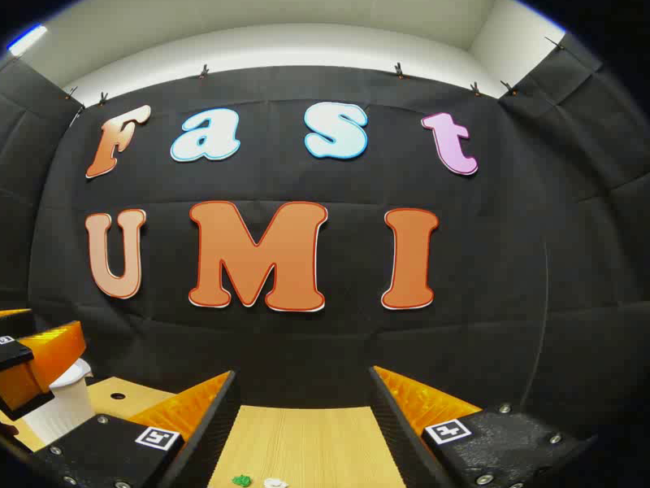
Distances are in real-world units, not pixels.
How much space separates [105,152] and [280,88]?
0.677 meters

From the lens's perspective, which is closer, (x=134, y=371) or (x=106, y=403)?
(x=106, y=403)

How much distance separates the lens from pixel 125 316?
56.8 cm

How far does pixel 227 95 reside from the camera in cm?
70.2

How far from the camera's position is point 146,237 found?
60.4cm

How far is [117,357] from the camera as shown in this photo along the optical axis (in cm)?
54.7

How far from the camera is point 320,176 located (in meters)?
0.683

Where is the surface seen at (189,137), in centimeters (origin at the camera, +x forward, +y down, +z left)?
(66.5, -38.3, 40.7)

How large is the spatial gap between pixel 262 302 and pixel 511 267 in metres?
0.790

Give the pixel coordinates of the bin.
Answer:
(65, 403)

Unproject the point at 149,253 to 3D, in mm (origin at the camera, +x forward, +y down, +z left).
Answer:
(597, 25, 479)

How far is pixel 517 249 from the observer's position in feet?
2.321

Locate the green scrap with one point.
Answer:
[240, 481]

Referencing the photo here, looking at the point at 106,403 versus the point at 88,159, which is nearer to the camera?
the point at 106,403

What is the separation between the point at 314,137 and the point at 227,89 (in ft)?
1.277

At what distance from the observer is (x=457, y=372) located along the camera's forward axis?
2.112 feet

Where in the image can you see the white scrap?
[275,485]

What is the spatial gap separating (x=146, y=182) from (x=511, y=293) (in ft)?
3.993

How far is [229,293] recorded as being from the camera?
0.618m
